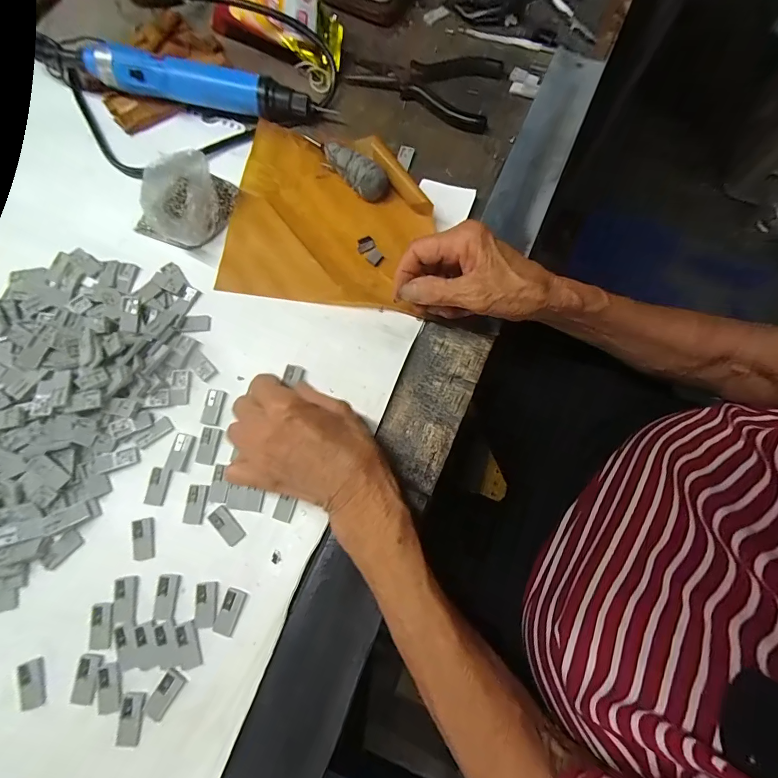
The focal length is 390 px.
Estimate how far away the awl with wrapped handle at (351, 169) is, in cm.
35.3
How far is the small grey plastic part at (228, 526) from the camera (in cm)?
28.0
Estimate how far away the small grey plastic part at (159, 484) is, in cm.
28.9
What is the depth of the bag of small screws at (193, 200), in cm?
34.1
